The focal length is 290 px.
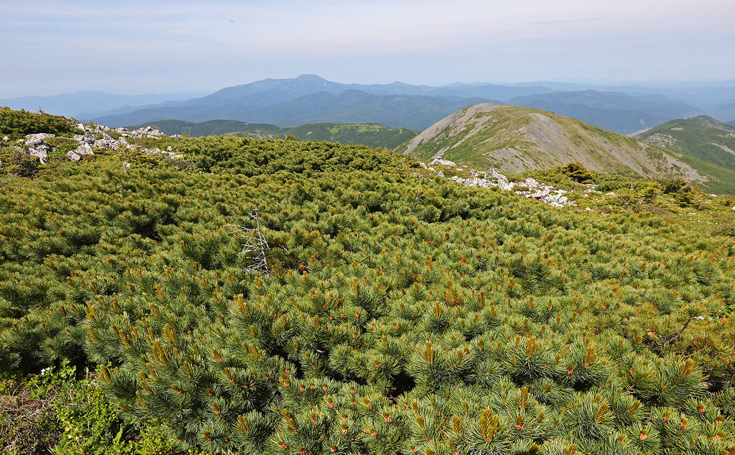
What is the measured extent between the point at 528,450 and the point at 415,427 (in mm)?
913

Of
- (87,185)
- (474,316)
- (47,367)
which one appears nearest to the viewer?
(474,316)

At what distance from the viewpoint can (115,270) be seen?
5461 mm

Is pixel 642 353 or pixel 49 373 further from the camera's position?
pixel 49 373

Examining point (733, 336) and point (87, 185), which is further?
point (87, 185)

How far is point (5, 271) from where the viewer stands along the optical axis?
5.31 meters

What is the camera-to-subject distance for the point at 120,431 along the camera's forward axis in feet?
12.9

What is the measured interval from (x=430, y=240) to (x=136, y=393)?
582 cm

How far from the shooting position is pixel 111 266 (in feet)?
17.9

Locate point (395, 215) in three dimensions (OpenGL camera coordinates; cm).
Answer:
(80, 33, -822)

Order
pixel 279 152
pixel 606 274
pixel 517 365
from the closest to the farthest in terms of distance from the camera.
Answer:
pixel 517 365 → pixel 606 274 → pixel 279 152

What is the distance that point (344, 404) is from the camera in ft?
10.1

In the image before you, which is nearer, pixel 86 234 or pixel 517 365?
pixel 517 365

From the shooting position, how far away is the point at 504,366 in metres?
3.18

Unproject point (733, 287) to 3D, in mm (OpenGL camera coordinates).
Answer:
(6856, -1117, -5359)

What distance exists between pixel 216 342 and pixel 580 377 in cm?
423

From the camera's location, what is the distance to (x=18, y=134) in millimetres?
24719

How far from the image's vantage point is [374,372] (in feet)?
11.3

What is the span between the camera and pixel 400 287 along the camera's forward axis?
504cm

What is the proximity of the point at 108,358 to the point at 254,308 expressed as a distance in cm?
237

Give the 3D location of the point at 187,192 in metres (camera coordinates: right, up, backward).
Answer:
(-5.73, 1.12, -9.10)

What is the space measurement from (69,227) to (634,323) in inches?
426

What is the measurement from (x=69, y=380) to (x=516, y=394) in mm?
6547
